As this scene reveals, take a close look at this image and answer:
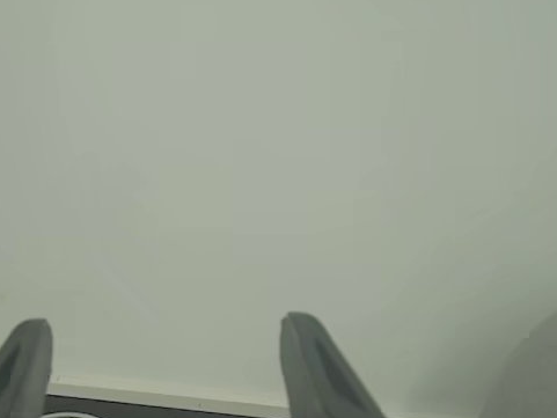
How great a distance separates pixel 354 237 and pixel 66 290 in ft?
1.225

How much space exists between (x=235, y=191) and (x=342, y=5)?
0.207 metres

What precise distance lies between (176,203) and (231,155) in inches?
3.37

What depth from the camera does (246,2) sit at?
55.6cm

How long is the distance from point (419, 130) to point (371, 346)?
0.268 m

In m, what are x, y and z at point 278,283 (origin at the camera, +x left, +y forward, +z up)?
(0.003, 0.680, -0.088)

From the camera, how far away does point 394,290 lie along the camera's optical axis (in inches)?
26.44

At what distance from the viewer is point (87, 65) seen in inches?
23.13

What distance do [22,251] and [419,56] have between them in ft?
1.668

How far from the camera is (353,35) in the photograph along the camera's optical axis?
56.2cm

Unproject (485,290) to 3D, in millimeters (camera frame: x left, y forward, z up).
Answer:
(-217, 662, -89)

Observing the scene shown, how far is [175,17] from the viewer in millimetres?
564

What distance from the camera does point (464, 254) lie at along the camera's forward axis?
0.645 meters

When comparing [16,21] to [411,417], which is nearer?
[16,21]

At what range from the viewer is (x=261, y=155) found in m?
0.617

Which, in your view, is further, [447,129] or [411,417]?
[411,417]

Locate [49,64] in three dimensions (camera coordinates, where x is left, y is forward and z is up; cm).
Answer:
(24.4, 58.9, 15.6)

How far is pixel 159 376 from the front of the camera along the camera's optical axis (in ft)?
2.511

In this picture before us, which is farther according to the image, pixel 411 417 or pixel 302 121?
pixel 411 417

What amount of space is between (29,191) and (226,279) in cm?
26.4

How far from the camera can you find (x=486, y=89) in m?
0.574
